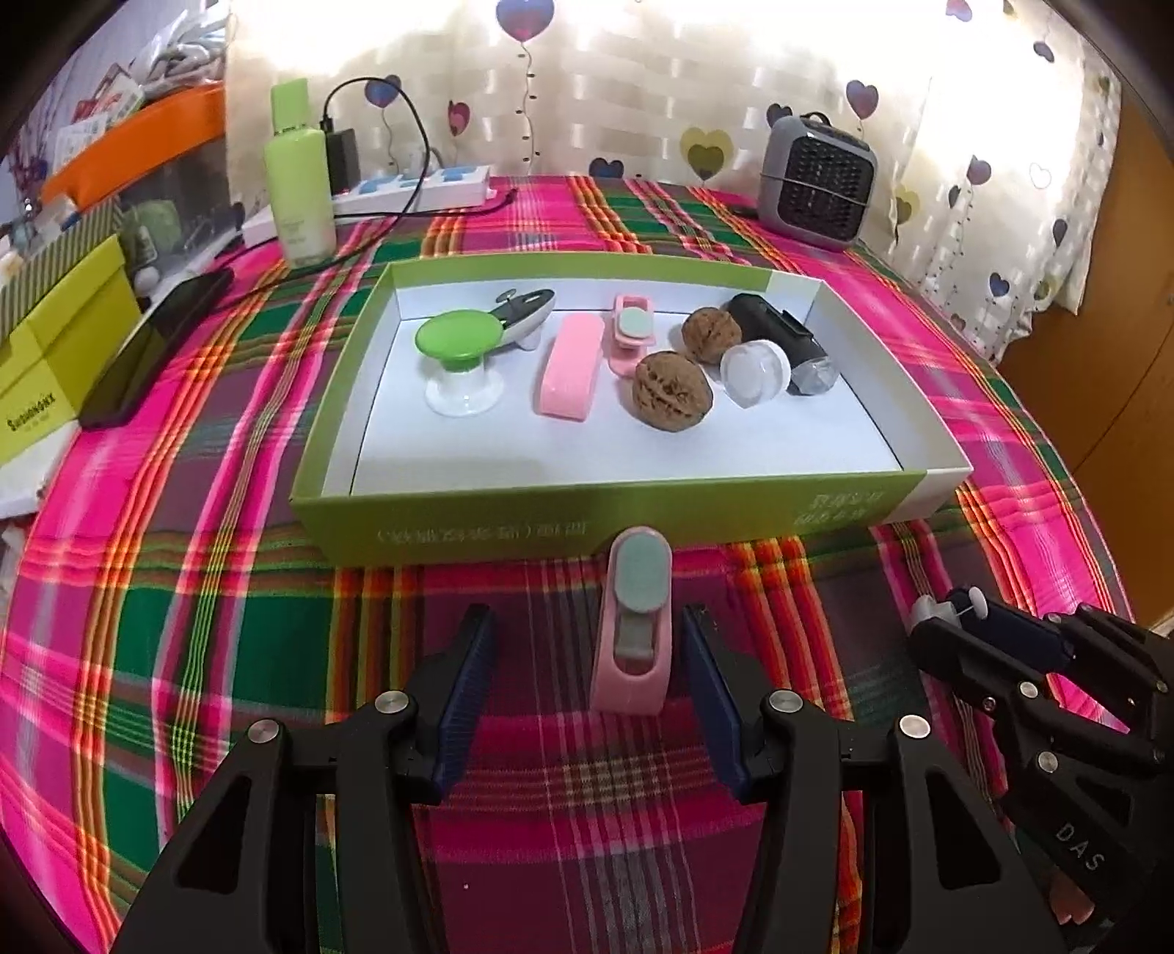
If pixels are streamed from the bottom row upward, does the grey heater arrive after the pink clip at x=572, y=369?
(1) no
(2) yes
(2) yes
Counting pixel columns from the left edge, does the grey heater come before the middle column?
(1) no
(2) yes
(1) no
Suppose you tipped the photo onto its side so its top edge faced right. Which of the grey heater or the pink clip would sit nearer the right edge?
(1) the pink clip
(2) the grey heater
(2) the grey heater
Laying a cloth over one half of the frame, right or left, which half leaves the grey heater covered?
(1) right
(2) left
(1) right
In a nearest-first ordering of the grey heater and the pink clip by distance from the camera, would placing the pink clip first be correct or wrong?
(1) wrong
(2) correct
(2) correct
